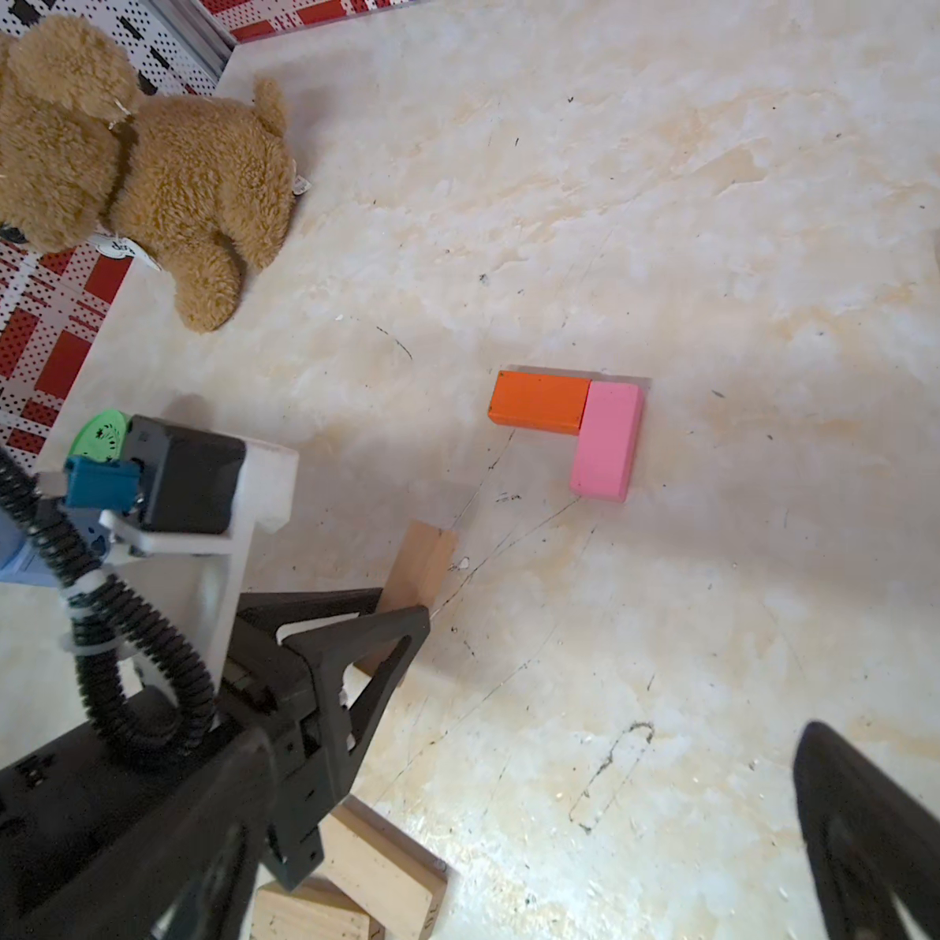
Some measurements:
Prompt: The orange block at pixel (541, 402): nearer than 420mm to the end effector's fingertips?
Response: yes

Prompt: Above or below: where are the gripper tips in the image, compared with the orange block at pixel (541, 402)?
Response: below

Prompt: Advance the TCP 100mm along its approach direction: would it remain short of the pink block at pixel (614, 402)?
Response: yes

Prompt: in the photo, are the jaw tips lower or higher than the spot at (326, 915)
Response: higher

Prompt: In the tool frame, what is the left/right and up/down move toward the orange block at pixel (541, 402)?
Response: right: 9mm and down: 21mm

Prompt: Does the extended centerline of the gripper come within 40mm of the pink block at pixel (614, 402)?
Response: no

